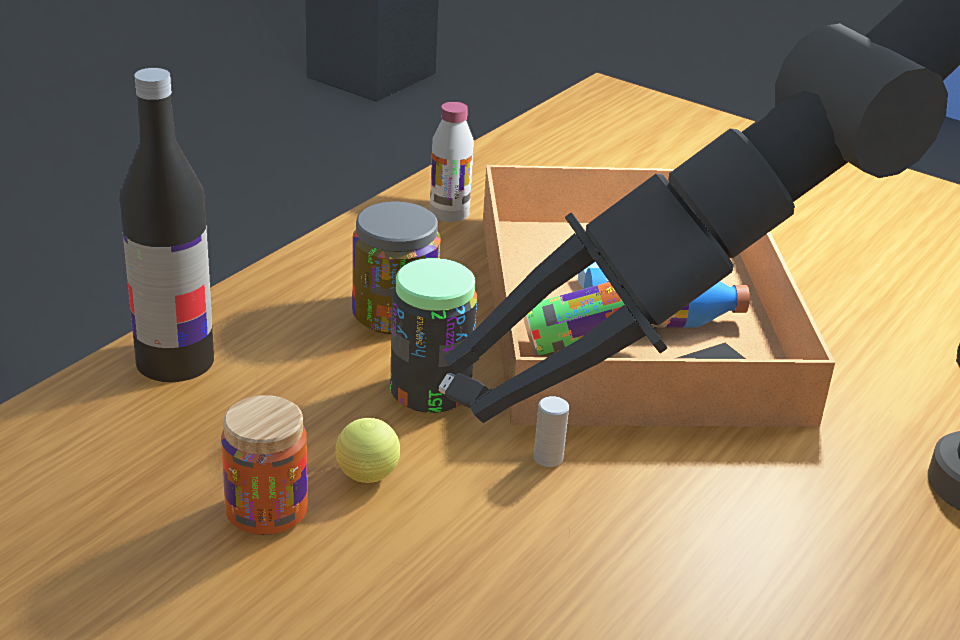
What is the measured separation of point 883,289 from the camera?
1536mm

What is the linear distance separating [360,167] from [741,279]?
5.929 feet

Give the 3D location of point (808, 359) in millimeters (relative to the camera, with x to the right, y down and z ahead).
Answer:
(322, 39, 1332)

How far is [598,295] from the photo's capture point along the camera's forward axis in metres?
1.345

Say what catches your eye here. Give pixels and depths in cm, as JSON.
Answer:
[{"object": "bottle", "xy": [165, 244], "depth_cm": 123.0}]

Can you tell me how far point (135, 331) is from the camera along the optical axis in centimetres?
129.7

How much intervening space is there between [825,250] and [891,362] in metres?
0.233

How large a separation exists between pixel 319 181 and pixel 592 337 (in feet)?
7.796

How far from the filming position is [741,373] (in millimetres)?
1268

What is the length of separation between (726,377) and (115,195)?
6.803 feet

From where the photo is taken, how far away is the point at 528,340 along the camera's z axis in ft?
4.600

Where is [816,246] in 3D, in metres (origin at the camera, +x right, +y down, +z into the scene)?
(0.400, -0.087, 1.613)

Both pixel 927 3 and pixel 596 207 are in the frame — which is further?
pixel 596 207

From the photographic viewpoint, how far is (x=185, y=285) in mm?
1260

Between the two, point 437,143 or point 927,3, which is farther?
point 437,143

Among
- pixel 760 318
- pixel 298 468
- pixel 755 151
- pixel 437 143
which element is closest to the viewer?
pixel 755 151

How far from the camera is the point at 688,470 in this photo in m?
1.241

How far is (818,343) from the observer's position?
1303mm
